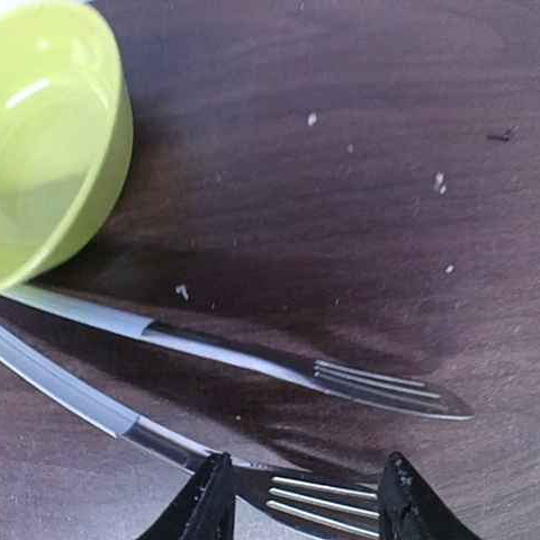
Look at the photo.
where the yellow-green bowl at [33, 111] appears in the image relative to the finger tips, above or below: above
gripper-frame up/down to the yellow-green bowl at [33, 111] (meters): up by 0.097
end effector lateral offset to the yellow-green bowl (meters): left by 0.121
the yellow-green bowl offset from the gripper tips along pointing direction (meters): 0.085
